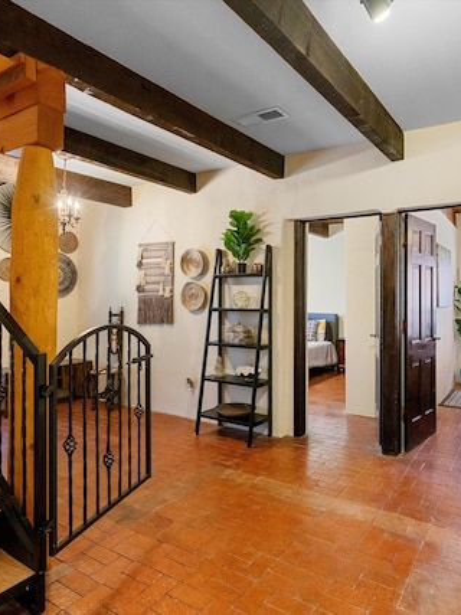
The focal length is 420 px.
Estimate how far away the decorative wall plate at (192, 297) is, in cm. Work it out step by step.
Edges: (193, 281), (193, 313)
True size ≈ 35.2 cm
Apparent size = 313 − 281 = 32 px
Distance from the camera = focal length × true size ÷ apparent size = 420 × 35.2 ÷ 32 = 462.0 cm
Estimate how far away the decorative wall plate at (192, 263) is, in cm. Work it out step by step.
Edges: (193, 248), (193, 279)
True size ≈ 34.7 cm
Apparent size = 279 − 248 = 31 px
Distance from the camera = focal length × true size ÷ apparent size = 420 × 34.7 ÷ 31 = 470.1 cm
